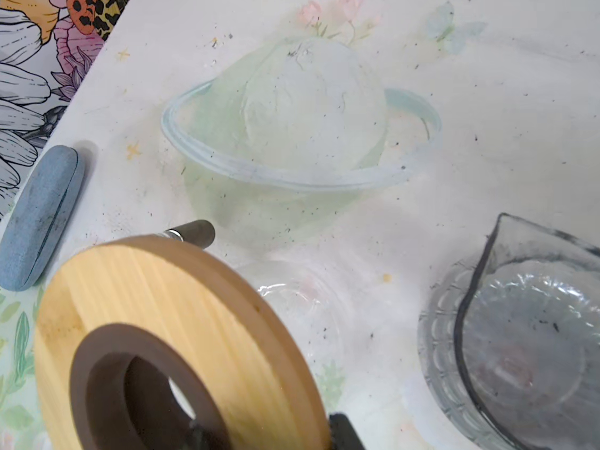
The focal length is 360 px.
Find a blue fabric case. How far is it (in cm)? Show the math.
Location: (42, 212)
Endpoints: (15, 207), (63, 230)
Apparent size = √((63 − 15)² + (230 − 207)²) = 53 px
True size ≈ 5.6 cm
Depth = focal length × true size ÷ apparent size = 360 × 5.6 ÷ 53 = 38.0 cm
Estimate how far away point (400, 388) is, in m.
0.234
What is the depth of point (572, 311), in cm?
20.8
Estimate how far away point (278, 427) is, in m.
0.076
